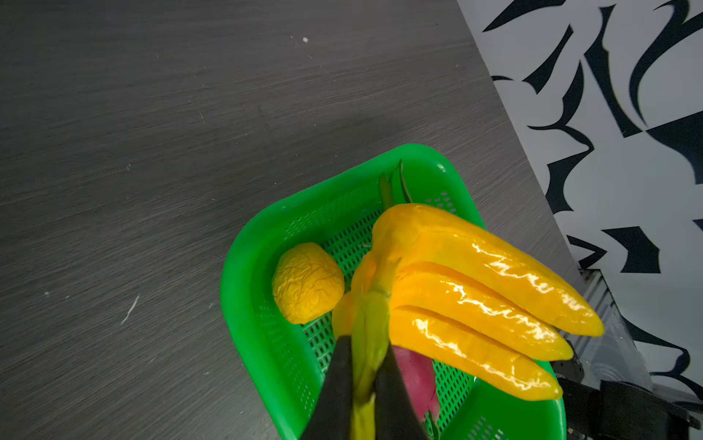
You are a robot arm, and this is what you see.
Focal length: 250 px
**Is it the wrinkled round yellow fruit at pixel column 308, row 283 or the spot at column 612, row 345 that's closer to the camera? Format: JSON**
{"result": "wrinkled round yellow fruit at pixel column 308, row 283"}

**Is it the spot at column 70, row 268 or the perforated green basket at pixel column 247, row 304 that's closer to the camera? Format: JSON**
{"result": "perforated green basket at pixel column 247, row 304"}

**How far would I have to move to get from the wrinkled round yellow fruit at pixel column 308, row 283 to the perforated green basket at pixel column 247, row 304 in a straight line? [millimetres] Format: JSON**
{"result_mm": 56}

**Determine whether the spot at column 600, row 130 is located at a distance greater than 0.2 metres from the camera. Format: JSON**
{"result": true}

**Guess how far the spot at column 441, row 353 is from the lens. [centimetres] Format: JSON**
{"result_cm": 15.3}

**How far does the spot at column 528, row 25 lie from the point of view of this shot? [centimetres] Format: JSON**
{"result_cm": 50.7}

